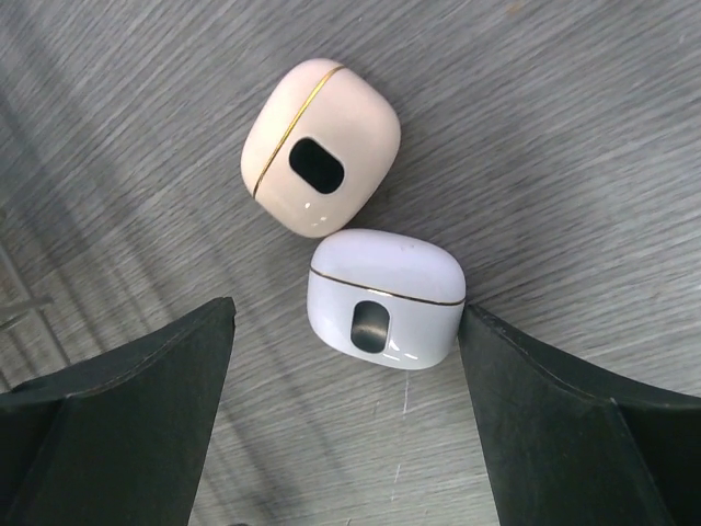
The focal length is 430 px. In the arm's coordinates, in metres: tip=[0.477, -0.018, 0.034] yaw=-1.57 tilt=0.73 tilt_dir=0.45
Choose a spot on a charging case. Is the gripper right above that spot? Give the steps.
Charging case: at (322, 141)
Where the gripper would land: (344, 314)
Error right in the picture: about -0.003 m
Error up in the picture: about 0.057 m
Picture right, in the arm's axes = (cos(yaw), sin(yaw)) = (cos(-1.57), sin(-1.57)) = (0.001, -1.000)
Picture up, in the arm's axes = (-sin(yaw), cos(yaw)) = (1.000, 0.001)
Move = error right * picture right + error up * picture up = -0.003 * (0.001, -1.000) + 0.057 * (1.000, 0.001) = (0.057, 0.003) m
Goal = tip + move = (0.477, -0.018) + (0.057, 0.003) = (0.534, -0.015) m
Length of the move = sqrt(0.057^2 + 0.003^2) = 0.057 m
Lined up (within 0.02 m)? 0.057 >= 0.02, so no
